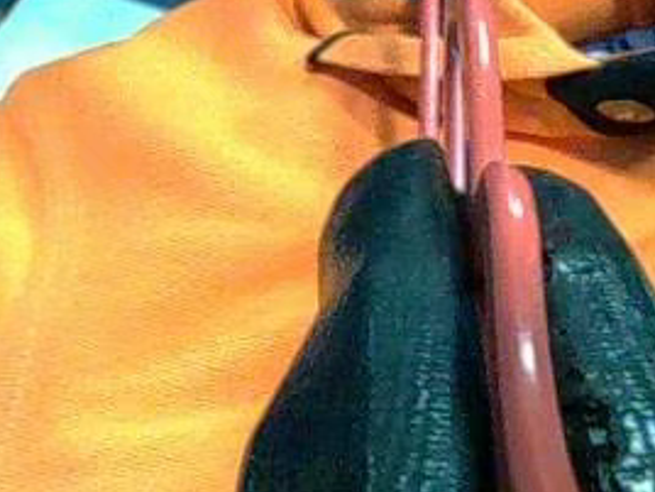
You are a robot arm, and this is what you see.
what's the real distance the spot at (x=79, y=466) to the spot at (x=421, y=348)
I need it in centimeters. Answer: Approximately 13.9 centimeters.
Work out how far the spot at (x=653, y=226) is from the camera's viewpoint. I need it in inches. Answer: 8.8 inches.
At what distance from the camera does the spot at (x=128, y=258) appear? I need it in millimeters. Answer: It's about 211 millimeters away.
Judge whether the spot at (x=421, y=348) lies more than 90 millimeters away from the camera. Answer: No.
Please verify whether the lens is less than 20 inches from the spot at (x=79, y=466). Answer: Yes.
